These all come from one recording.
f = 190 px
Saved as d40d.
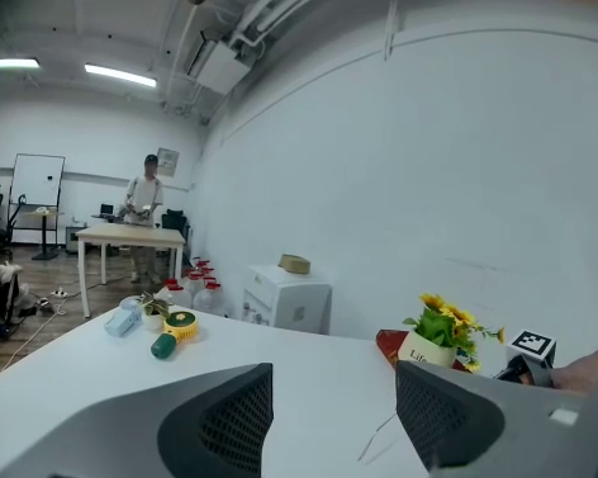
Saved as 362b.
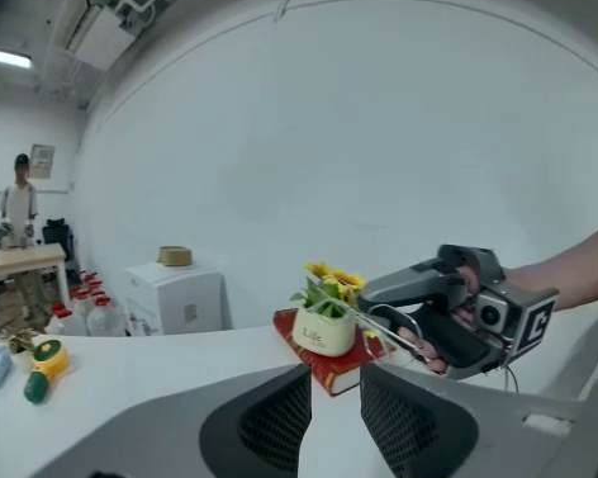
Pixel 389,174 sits 20.8in from the camera.
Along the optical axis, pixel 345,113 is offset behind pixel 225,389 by 20.3in.
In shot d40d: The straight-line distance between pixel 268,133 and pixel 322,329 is 64.2in.
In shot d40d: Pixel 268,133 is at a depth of 65.1in.
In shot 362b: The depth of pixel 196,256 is 34.5in.
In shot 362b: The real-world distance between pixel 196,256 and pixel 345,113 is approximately 33.4in.
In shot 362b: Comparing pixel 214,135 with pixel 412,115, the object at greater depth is pixel 214,135.
